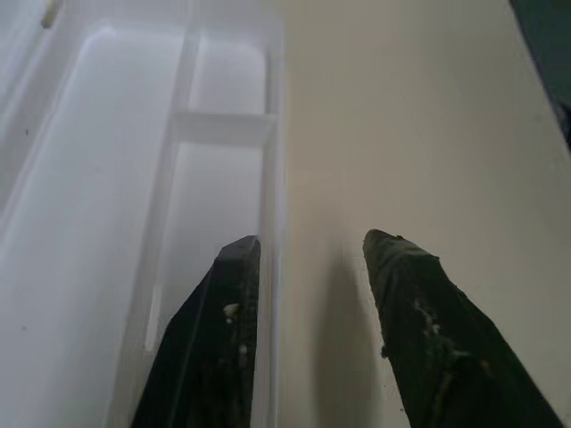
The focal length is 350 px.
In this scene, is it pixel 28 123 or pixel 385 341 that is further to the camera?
pixel 28 123

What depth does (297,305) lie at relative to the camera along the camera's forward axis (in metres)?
0.105

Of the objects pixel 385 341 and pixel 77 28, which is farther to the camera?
pixel 77 28

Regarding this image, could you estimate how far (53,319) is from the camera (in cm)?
9.9

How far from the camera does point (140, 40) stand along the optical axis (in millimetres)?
148

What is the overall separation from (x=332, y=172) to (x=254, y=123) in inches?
1.32

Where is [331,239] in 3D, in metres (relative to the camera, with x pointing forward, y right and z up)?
(0.117, 0.015, -0.008)

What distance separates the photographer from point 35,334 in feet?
0.319

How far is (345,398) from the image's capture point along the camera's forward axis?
97mm

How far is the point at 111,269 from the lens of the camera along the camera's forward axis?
0.350 ft

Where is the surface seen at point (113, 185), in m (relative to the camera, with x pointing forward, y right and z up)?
(0.119, -0.059, 0.010)

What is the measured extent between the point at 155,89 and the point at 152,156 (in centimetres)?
3.2

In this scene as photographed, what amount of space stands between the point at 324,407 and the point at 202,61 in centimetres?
13.6

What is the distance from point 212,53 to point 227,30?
13 millimetres

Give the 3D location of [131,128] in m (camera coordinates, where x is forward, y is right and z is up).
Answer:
(0.129, -0.057, 0.032)

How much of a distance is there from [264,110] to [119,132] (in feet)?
0.179

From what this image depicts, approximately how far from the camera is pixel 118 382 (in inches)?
3.63

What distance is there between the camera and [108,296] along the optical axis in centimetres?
10.3

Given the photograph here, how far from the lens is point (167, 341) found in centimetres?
6.4
